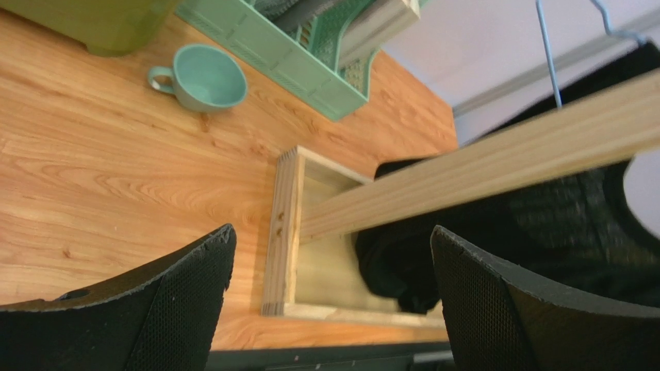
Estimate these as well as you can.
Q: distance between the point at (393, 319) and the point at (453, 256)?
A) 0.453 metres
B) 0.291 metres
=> A
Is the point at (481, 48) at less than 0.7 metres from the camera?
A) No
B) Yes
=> A
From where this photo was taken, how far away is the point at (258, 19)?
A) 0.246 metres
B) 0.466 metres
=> B
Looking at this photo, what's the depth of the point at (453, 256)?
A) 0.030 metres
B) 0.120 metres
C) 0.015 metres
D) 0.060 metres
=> B
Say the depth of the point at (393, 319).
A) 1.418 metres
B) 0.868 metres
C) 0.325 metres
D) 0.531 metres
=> D
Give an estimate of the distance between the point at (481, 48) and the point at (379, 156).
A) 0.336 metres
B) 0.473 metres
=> B
